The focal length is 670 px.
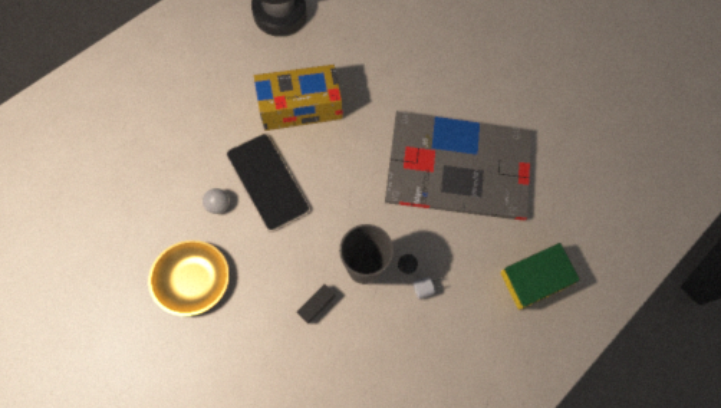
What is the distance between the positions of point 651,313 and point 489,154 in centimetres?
118.7

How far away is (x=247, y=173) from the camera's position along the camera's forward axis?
1.093m

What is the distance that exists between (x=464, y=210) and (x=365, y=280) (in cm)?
20.6

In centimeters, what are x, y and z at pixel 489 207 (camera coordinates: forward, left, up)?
(107.5, -21.0, -0.6)

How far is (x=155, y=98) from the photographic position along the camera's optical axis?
1138 mm

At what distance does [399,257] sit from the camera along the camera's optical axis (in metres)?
1.042

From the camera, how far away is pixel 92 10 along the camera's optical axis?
225.6 centimetres

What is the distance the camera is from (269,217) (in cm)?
107.0

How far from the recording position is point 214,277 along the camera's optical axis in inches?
41.09

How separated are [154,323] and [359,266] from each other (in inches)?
12.09

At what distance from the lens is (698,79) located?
1175 millimetres

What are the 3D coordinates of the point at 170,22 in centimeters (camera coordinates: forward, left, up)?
(118.3, 32.0, 31.0)

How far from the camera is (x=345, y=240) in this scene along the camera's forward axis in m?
0.962

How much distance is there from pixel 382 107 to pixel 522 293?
394mm

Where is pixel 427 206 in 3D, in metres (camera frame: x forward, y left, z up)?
(1.076, -0.109, -0.004)

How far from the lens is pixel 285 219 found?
1.070 m
